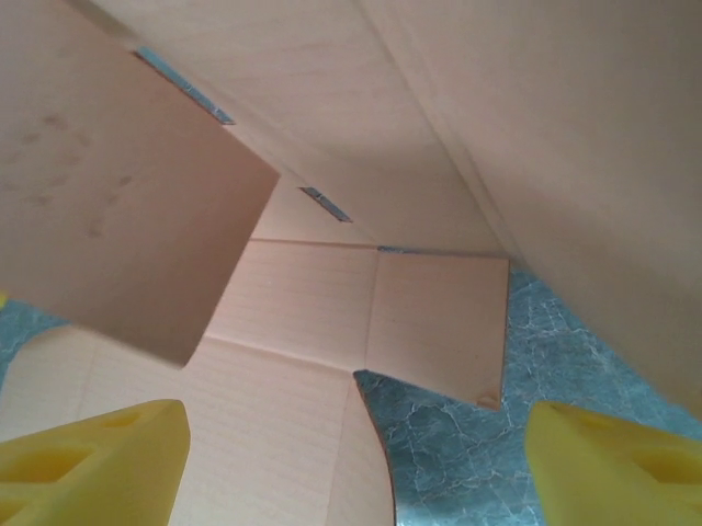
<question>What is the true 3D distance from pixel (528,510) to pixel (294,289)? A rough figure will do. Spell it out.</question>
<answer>One hundred thirty-eight millimetres</answer>
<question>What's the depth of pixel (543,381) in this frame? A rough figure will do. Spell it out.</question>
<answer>One hundred eighty-two millimetres</answer>
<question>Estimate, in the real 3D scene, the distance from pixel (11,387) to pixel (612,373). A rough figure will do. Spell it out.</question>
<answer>Two hundred seventy-two millimetres</answer>
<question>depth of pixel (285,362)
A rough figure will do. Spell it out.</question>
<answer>One hundred forty-seven millimetres</answer>
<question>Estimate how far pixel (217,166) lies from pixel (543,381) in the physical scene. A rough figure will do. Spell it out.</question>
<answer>One hundred sixty-eight millimetres</answer>
